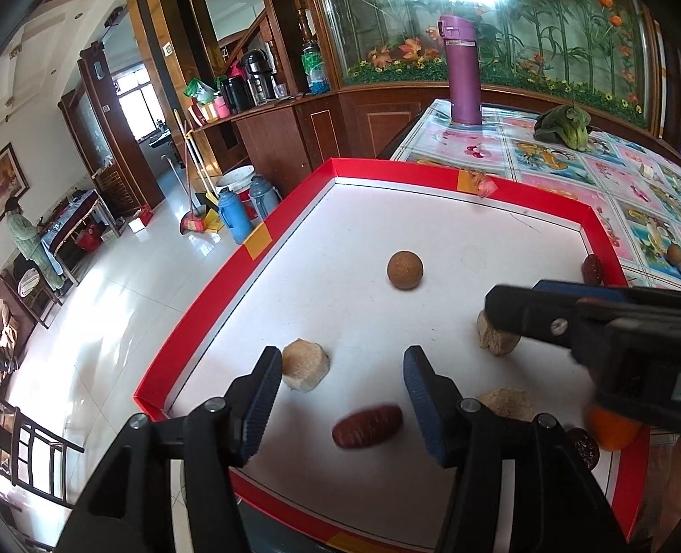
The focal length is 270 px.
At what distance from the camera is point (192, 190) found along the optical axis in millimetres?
1999

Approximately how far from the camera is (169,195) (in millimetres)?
2931

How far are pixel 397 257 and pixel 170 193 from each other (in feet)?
12.253

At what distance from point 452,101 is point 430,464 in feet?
1.828

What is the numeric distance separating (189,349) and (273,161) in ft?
5.103

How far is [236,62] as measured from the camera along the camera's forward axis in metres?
1.290

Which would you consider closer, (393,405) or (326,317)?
(393,405)

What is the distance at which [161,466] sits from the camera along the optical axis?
53 mm

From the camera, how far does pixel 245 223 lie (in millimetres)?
1571

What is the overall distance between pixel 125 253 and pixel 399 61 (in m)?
2.784

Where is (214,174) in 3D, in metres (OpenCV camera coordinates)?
(-0.937, -0.766, 1.789)

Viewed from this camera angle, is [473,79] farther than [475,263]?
Yes

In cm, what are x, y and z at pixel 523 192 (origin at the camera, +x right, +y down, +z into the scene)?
(16.0, -7.5, 19.3)

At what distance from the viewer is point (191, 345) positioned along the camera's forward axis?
145mm

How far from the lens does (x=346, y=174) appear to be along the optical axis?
0.856 ft

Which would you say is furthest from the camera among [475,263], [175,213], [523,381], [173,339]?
[175,213]

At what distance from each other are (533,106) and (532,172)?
1065 millimetres

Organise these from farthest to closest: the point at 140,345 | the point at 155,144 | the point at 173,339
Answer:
the point at 155,144, the point at 140,345, the point at 173,339

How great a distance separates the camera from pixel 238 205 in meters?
1.497

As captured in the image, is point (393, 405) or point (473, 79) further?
point (473, 79)

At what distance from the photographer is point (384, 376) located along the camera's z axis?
0.422 feet

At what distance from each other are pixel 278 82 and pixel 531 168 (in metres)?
1.556

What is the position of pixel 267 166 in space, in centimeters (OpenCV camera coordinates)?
(-44.1, -66.8, 152.5)
